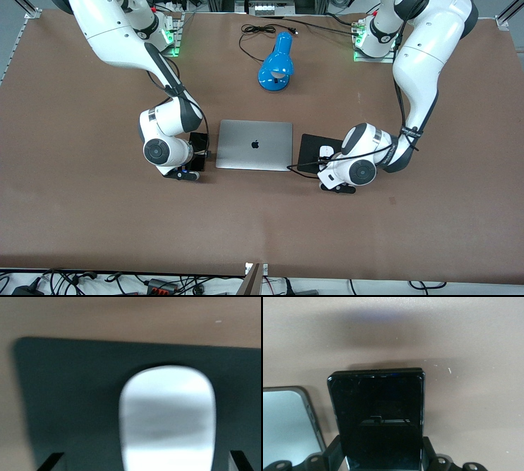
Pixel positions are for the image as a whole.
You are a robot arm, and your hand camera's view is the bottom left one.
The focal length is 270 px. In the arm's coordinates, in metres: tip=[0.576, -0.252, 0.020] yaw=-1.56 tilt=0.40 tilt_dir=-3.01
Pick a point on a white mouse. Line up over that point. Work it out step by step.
White mouse: at (166, 428)
Spot straight below the gripper: (149, 438)
Gap right in the picture ≈ 0.011 m
Gap up in the picture ≈ 0.007 m
Picture right, in the arm's axes = (cos(yaw), sin(yaw)) = (cos(-1.56), sin(-1.56)) = (0.011, -1.000)
Picture up, in the arm's axes = (-sin(yaw), cos(yaw)) = (1.000, 0.011)
Move = gap right × picture right + gap up × picture up = 0.011 × (0.011, -1.000) + 0.007 × (1.000, 0.011) = (0.007, -0.011) m
Target = tip + move = (0.576, -0.252) + (0.007, -0.011) = (0.583, -0.263) m
Distance to move = √(0.007² + (-0.011)²) = 0.013 m
Already lined up (within 0.02 m)? 0.013 < 0.02, so yes
